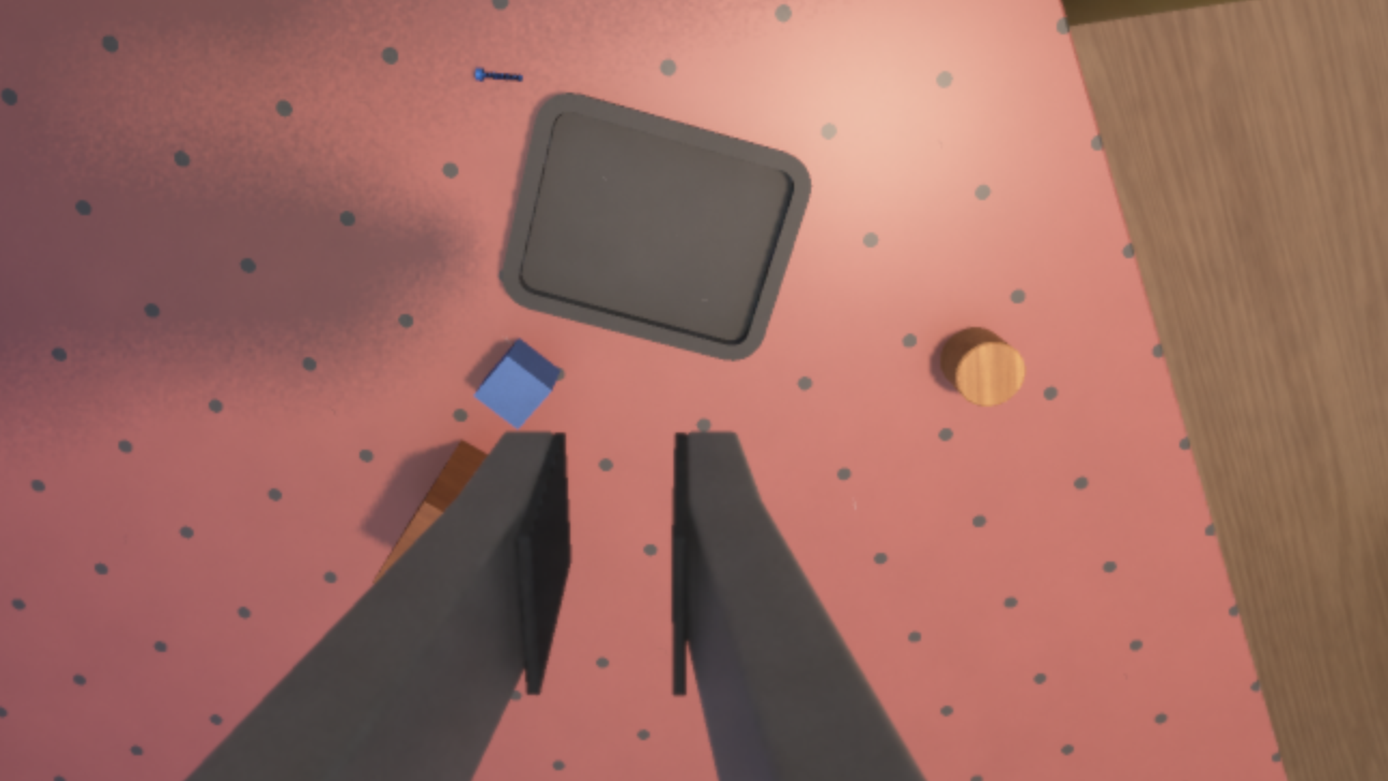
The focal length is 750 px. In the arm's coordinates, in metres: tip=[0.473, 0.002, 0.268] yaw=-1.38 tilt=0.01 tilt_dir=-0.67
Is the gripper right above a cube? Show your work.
Cube: pixel (517, 384)
Spot straight below the gripper: (658, 228)
Error right in the picture: about -0.064 m
Error up in the picture: about -0.067 m
Picture right, in the arm's axes = (cos(yaw), sin(yaw)) = (cos(-1.38), sin(-1.38)) = (0.190, -0.982)
Picture up, in the arm's axes = (-sin(yaw), cos(yaw)) = (0.982, 0.190)
Move = error right * picture right + error up * picture up = -0.064 * (0.190, -0.982) + (-0.067) * (0.982, 0.190) = (-0.078, 0.050) m
Target = tip + move = (0.473, 0.002) + (-0.078, 0.050) = (0.395, 0.052) m
Distance to move = sqrt((-0.078)^2 + 0.050^2) = 0.093 m
Lined up (within 0.02 m)? 0.093 >= 0.02, so no
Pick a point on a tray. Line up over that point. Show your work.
Tray: pixel (653, 226)
Spot straight below the gripper: (658, 228)
Error right in the picture: about -0.003 m
Error up in the picture: about 0.001 m
Picture right, in the arm's axes = (cos(yaw), sin(yaw)) = (cos(-1.38), sin(-1.38)) = (0.190, -0.982)
Picture up, in the arm's axes = (-sin(yaw), cos(yaw)) = (0.982, 0.190)
Move = error right * picture right + error up * picture up = -0.003 * (0.190, -0.982) + 0.001 * (0.982, 0.190) = (0.000, 0.003) m
Target = tip + move = (0.473, 0.002) + (0.000, 0.003) = (0.473, 0.005) m
Distance to move = sqrt(0.000^2 + 0.003^2) = 0.003 m
Lined up to begin with (within 0.02 m)? 0.003 < 0.02, so yes
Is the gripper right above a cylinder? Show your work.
Cylinder: pixel (982, 366)
Spot straight below the gripper: (658, 228)
Error right in the picture: about 0.146 m
Error up in the picture: about -0.060 m
Picture right, in the arm's axes = (cos(yaw), sin(yaw)) = (cos(-1.38), sin(-1.38)) = (0.190, -0.982)
Picture up, in the arm's axes = (-sin(yaw), cos(yaw)) = (0.982, 0.190)
Move = error right * picture right + error up * picture up = 0.146 * (0.190, -0.982) + (-0.060) * (0.982, 0.190) = (-0.031, -0.155) m
Target = tip + move = (0.473, 0.002) + (-0.031, -0.155) = (0.442, -0.153) m
Distance to move = sqrt((-0.031)^2 + (-0.155)^2) = 0.158 m
Lined up (within 0.02 m)? 0.158 >= 0.02, so no
